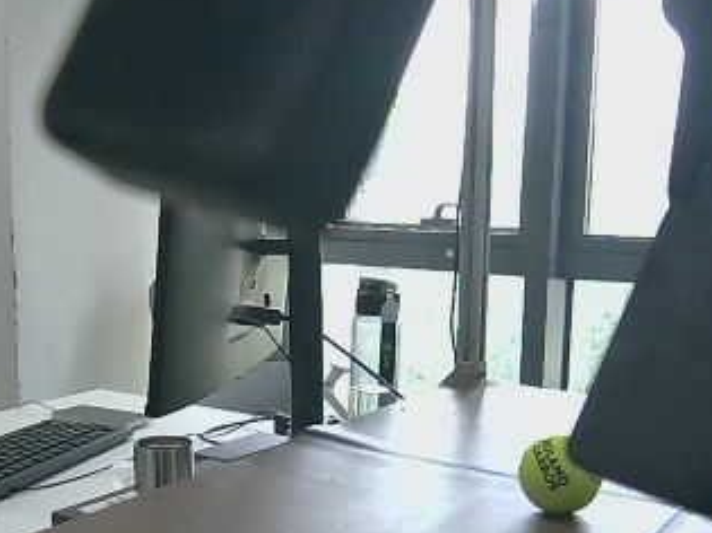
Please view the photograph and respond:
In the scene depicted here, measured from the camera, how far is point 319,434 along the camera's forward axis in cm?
112.9

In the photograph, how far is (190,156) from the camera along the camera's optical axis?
131 millimetres

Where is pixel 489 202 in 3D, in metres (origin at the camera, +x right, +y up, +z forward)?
(0.176, 0.084, 1.413)

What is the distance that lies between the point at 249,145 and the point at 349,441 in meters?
0.995

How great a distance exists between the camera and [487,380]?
1440mm

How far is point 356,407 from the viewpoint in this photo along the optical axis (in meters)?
1.422

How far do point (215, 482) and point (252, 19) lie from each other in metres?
0.849

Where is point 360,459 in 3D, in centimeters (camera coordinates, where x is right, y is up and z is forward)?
(0.5, -19.1, 103.1)

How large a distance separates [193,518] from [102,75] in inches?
29.34

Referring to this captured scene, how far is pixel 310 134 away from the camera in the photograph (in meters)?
0.130

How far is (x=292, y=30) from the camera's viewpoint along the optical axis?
130 millimetres

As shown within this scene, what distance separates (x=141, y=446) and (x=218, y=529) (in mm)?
211

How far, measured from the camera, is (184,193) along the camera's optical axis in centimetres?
13.6

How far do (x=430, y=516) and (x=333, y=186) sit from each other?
0.759 m

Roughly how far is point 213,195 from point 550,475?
767 millimetres

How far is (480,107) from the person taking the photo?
4.549 ft

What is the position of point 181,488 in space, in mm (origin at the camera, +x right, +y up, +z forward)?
(-156, -199, 923)

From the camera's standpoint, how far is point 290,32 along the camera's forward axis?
130 millimetres
